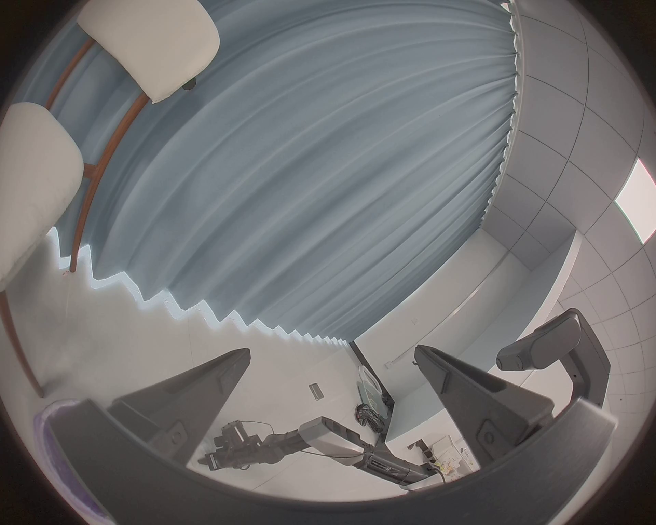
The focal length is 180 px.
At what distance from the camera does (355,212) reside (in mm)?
753

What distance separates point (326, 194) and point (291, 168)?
0.636ft

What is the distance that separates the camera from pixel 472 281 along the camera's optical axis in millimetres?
2140

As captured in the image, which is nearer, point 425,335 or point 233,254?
point 233,254

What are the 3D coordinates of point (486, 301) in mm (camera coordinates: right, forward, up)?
(2194, 1941, -526)

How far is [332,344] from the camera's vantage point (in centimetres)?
202.2

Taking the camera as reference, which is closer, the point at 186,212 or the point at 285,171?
the point at 186,212

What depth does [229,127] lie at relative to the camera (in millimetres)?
372

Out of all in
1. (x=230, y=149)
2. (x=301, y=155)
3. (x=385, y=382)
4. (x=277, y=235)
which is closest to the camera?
(x=230, y=149)

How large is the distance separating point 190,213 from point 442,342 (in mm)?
2803

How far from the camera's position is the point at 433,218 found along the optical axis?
122.3 centimetres

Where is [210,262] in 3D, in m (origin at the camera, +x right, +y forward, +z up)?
(-0.443, 0.589, 0.005)

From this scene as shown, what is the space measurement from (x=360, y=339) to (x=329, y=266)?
2022 mm

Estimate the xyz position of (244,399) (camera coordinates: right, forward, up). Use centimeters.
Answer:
(-36.7, 60.4, -58.9)

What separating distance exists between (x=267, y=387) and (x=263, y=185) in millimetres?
934

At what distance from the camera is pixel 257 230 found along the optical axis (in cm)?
58.1

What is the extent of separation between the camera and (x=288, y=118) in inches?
16.00

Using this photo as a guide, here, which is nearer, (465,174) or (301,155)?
(301,155)

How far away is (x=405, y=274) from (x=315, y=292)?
1.093m

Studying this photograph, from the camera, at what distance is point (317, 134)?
519 millimetres

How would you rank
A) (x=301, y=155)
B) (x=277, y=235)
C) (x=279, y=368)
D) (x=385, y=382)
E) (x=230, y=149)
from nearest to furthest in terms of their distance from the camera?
1. (x=230, y=149)
2. (x=301, y=155)
3. (x=277, y=235)
4. (x=279, y=368)
5. (x=385, y=382)

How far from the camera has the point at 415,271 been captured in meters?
1.876

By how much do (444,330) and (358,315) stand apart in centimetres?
132.7
